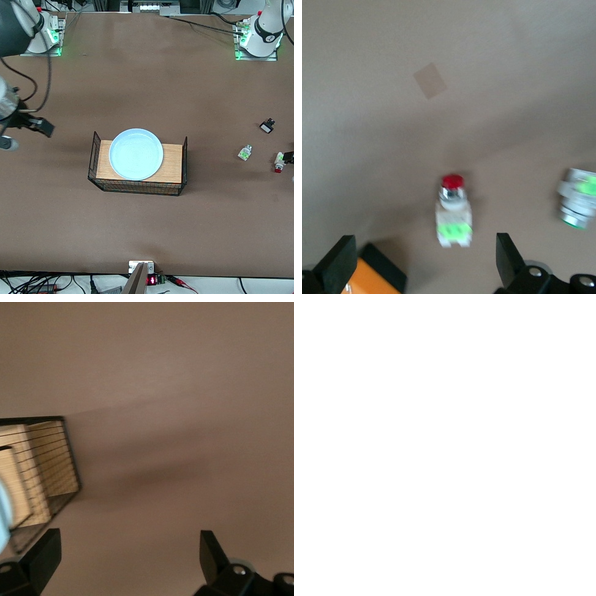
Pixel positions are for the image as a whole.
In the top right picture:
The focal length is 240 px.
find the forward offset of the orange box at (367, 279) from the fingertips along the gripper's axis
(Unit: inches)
Around 3.3 inches forward.

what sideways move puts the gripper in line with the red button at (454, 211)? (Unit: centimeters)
It comes to 2.3 centimeters to the right.

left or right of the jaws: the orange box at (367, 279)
left

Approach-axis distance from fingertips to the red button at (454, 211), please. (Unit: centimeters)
8.9 centimeters in the pointing direction.

